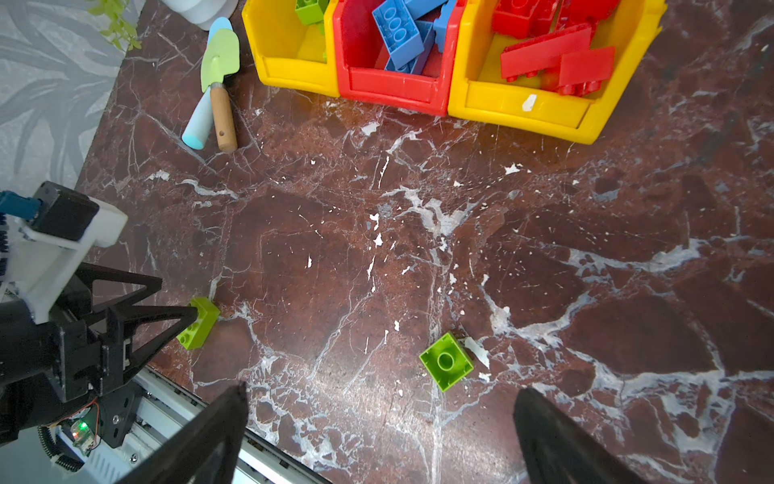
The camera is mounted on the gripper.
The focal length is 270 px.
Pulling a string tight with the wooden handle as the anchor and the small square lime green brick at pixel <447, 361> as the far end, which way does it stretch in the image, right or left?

right

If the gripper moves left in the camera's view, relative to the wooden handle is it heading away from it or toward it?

toward it

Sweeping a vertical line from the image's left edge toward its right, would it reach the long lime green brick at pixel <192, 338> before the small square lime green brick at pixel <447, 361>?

yes

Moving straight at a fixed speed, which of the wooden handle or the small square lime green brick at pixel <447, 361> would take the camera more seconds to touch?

the wooden handle

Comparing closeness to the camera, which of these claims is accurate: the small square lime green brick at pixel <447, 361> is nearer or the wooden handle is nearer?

the small square lime green brick is nearer

